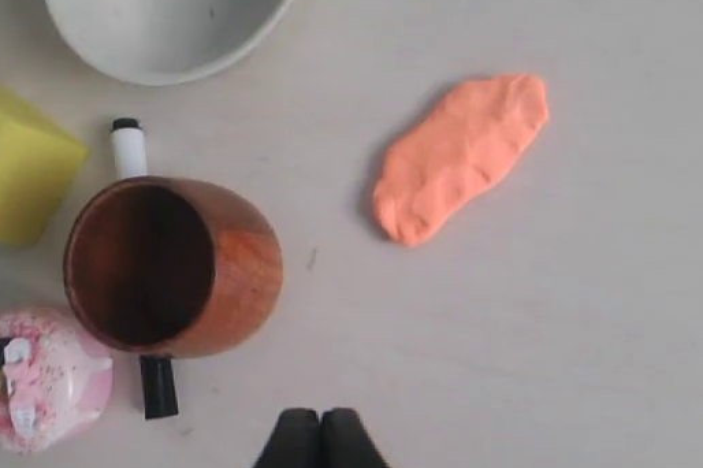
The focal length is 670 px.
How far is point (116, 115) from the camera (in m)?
0.351
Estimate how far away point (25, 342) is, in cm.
31.5
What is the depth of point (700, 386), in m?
0.269
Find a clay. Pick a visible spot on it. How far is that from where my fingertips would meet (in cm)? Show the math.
Where the fingertips would meet: pixel (322, 462), depth ~ 12.0 cm
Clay: pixel (472, 140), depth ~ 28.6 cm
Forward = object depth - fingertip depth = 28.6 - 12.0 = 16.6 cm
Right of the fingertips ~ 6.6 cm
Down from the fingertips ~ -9.0 cm
Total distance = sqrt(forward**2 + right**2 + down**2) = sqrt(16.6**2 + 6.6**2 + (-9.0)**2) = 20.0 cm
